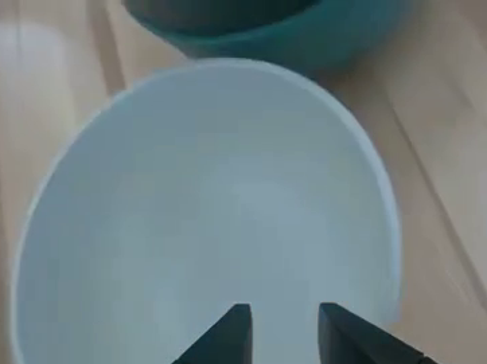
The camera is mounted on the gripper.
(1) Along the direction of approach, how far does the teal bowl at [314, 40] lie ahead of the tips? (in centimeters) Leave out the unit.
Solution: 7.9
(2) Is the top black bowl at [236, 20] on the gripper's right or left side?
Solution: left
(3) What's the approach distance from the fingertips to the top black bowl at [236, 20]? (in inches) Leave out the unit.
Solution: 3.0
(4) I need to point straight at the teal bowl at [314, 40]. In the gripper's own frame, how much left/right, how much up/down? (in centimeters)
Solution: right by 1.6; up by 6.9
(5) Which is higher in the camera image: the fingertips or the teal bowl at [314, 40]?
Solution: the teal bowl at [314, 40]
